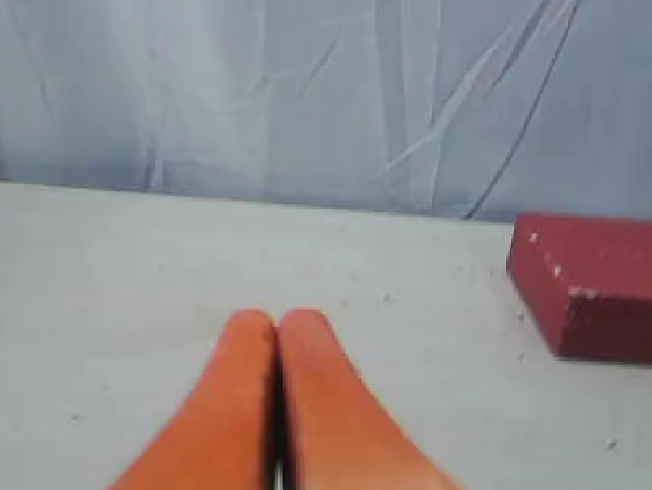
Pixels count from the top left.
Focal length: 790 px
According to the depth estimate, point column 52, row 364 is 0.488 m from the camera.
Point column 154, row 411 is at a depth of 0.461 m.
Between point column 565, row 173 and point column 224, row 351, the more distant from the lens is point column 565, row 173.
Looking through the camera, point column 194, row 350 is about 0.519 m away.
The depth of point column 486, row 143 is 0.760 m.
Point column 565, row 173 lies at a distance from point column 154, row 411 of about 0.485 m.
